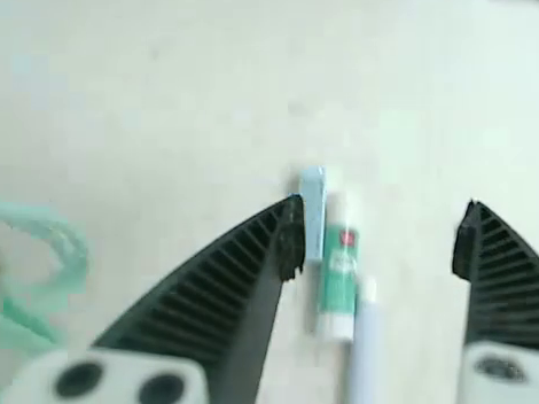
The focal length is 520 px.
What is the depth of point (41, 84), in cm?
33.0
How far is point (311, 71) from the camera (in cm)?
36.6
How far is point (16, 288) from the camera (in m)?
0.269
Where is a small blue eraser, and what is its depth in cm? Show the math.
Location: (313, 188)
Opposite edges: (312, 166), (312, 261)
Size in pixels = 261 - 166 = 95 px
Actual size ~ 5.7 cm
Distance from the camera = focal length * actual size / size in pixels = 520 * 5.7 / 95 = 31.2 cm
